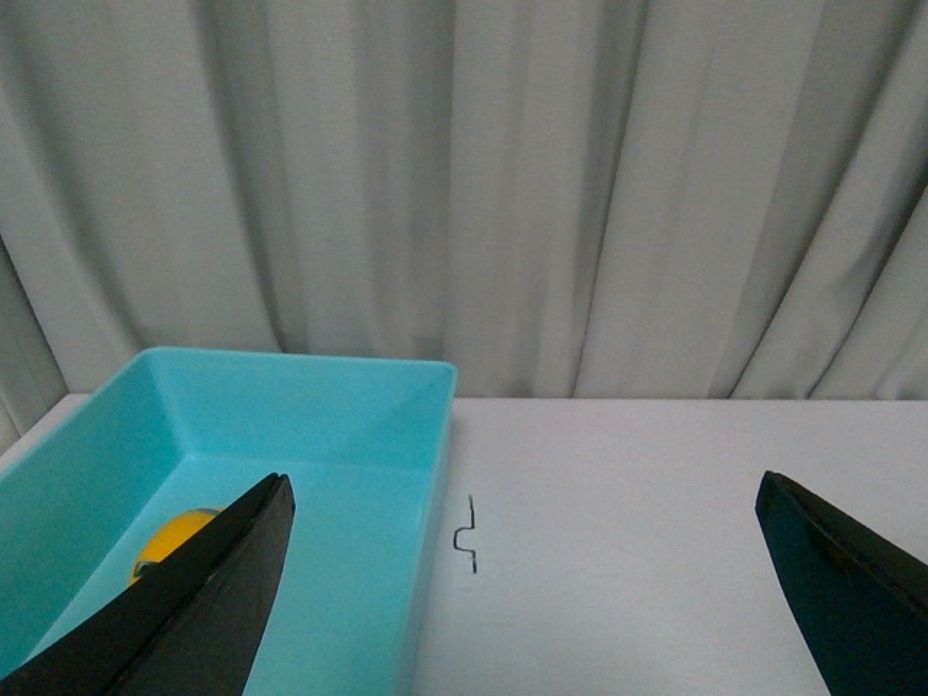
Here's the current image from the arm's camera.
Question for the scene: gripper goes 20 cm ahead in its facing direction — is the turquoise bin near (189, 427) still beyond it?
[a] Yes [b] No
[a] Yes
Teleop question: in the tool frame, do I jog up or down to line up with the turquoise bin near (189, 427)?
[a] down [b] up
[a] down
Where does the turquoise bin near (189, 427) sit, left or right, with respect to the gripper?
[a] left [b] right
[a] left
